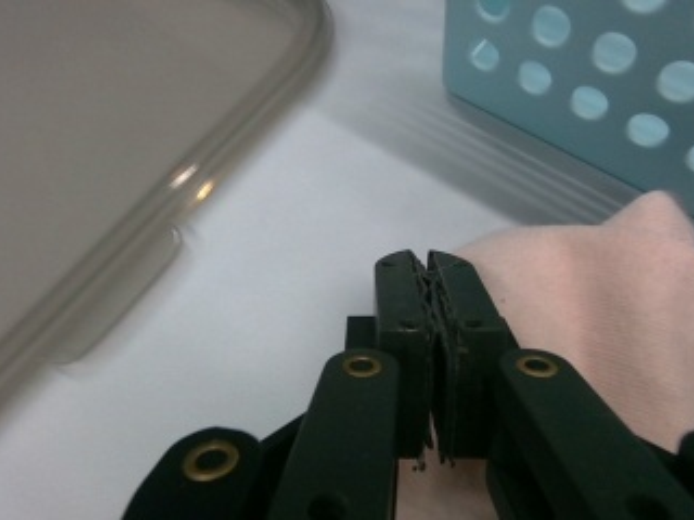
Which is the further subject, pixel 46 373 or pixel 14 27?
pixel 14 27

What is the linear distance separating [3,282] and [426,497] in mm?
122

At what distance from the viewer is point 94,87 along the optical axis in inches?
6.28

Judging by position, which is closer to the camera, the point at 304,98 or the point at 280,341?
the point at 280,341

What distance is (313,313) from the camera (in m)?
0.12

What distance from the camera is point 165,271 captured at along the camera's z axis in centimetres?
12.9

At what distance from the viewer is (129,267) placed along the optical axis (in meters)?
0.13

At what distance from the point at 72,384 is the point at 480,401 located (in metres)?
0.10

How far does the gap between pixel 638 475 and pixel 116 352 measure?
0.11m

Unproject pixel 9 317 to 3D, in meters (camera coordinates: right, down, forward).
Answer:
(-0.086, 0.015, 0.126)

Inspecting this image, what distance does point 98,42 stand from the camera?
0.555ft

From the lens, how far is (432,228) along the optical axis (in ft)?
0.41

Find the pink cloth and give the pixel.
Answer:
[666, 326]

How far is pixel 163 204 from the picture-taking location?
0.446 ft

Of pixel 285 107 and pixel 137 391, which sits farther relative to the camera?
pixel 285 107

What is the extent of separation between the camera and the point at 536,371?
0.07m

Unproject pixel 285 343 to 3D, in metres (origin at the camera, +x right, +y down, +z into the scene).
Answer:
(-0.015, 0.021, 0.117)
